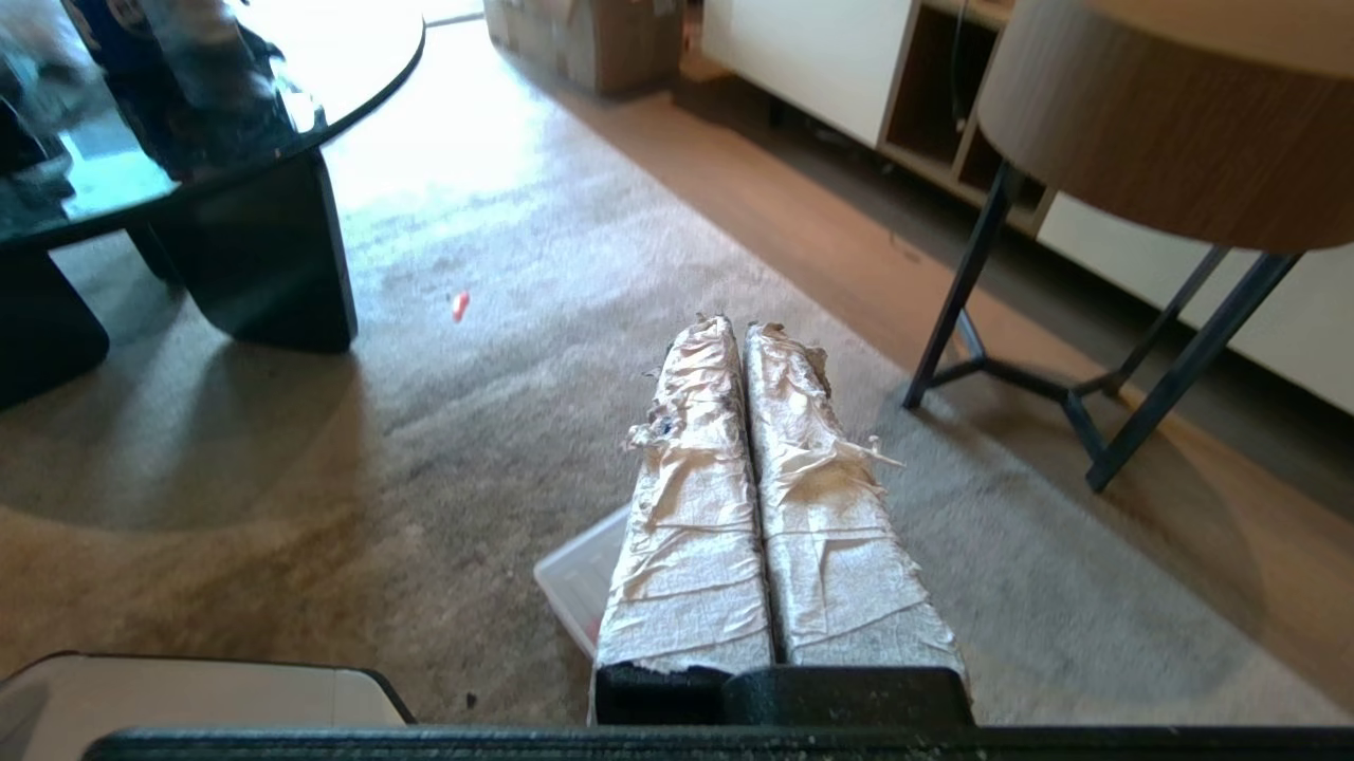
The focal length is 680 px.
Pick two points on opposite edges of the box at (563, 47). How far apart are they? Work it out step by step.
Real span ≈ 51.5 cm
Edges: (500, 47), (681, 47)
Apparent span = 681 - 500 = 181 px
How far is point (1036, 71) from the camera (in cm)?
65.4
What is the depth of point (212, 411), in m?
0.973
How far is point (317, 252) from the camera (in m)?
0.917
